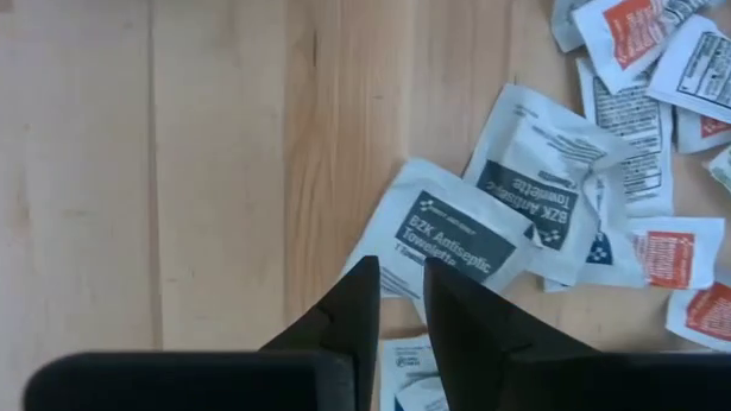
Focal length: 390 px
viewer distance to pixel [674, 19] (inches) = 5
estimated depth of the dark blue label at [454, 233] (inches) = 5
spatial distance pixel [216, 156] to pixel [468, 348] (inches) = 4
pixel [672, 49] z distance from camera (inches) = 5
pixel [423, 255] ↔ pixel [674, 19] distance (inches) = 5
